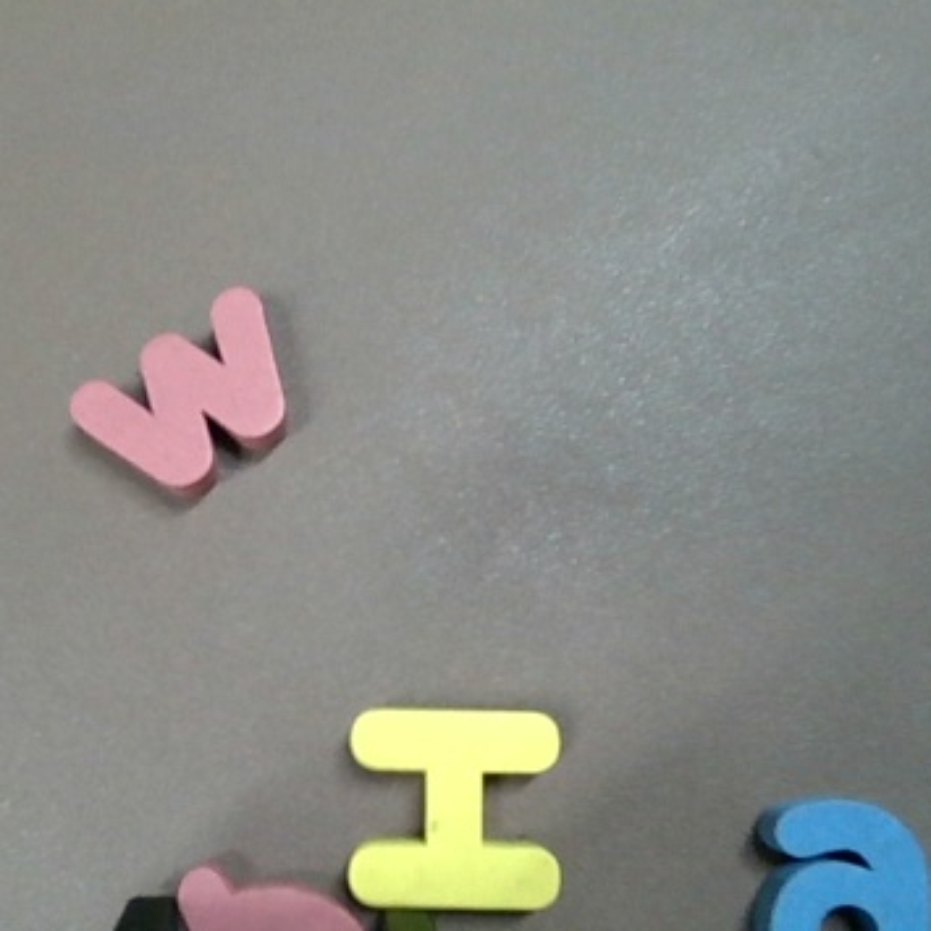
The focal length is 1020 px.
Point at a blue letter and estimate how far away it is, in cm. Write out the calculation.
Pixel: (856, 869)
Edge pixels: (753, 916), (929, 916)
Size in pixels = 929 - 753 = 176 px
Physical size ≈ 2.5 cm
Depth = focal length · physical size / size in pixels = 1020 · 2.5 / 176 = 14.5 cm
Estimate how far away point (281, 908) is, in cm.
15.4
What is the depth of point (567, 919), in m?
0.159
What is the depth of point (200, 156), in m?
0.179
